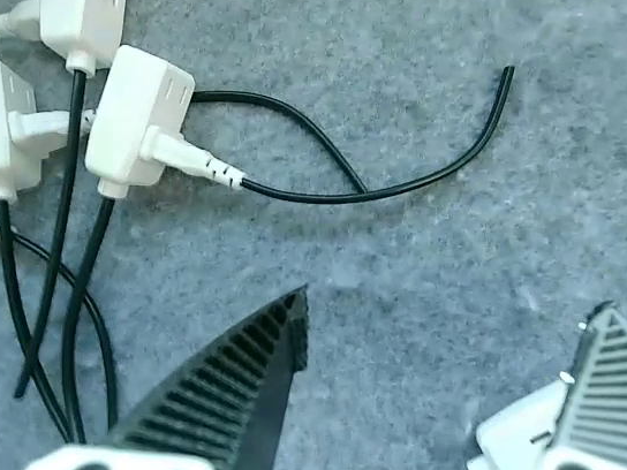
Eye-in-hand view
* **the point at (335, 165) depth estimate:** 20.7 cm
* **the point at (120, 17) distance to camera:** 22.4 cm
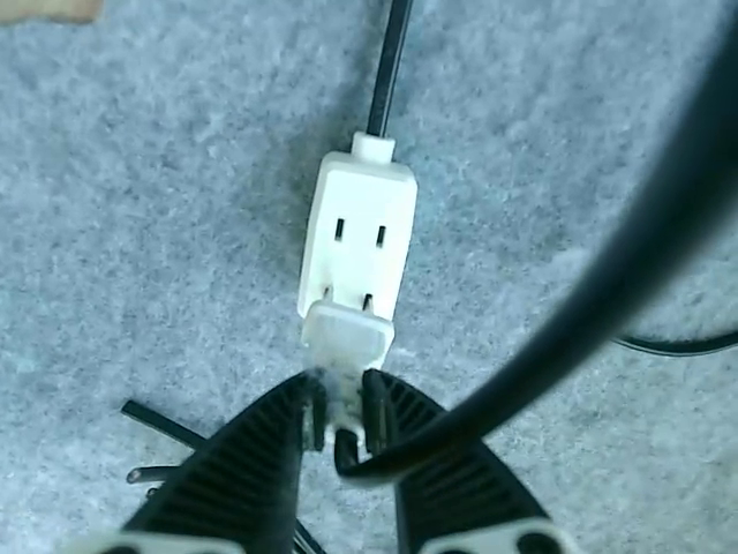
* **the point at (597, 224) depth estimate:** 16.9 cm
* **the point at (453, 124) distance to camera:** 15.3 cm
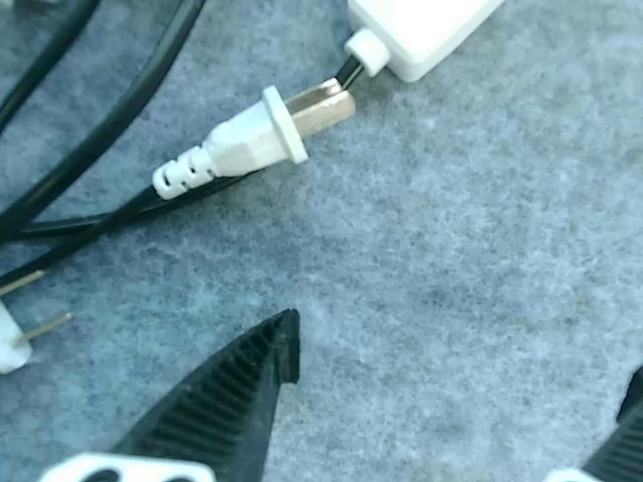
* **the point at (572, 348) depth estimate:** 13.4 cm
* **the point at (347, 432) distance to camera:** 12.7 cm
